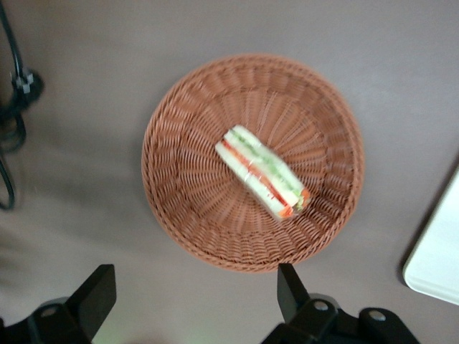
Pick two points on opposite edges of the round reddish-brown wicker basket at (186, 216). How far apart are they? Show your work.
Physical span ≈ 29.1 cm
Opposite edges: (147, 198), (358, 128)
Span in pixels = √((358 − 147)² + (198 − 128)²) = 222 px
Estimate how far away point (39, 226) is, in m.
0.469
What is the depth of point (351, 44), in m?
0.373
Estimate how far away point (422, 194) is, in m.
0.416
